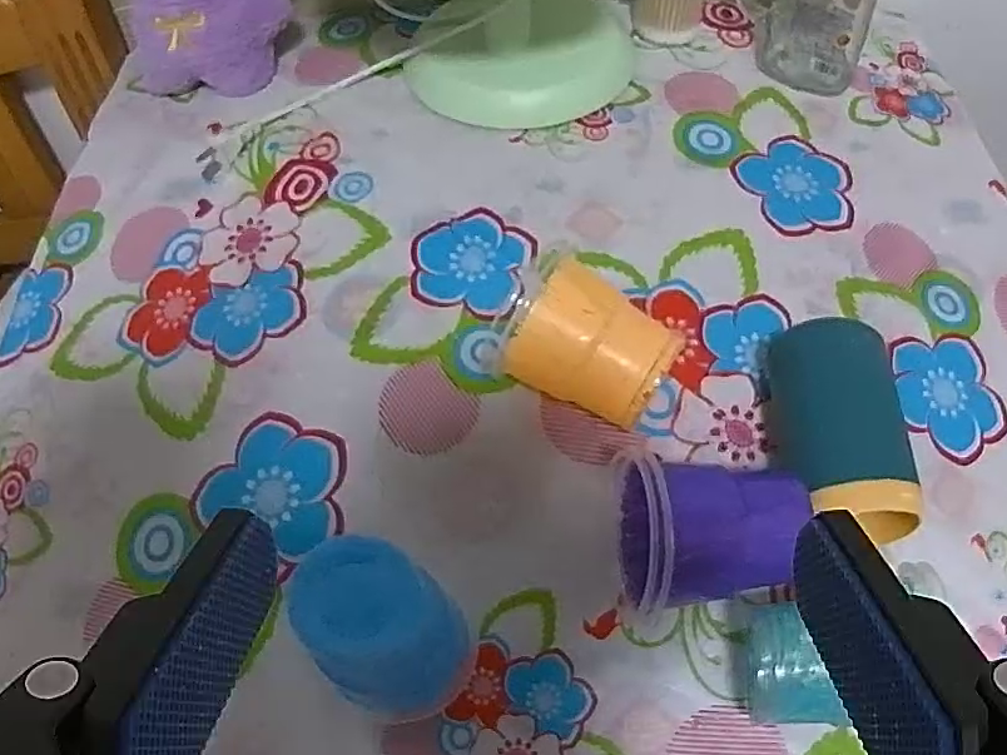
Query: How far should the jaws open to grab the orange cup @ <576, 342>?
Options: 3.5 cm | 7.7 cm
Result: 7.7 cm
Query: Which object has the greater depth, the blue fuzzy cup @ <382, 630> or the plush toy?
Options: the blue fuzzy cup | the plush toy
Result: the plush toy
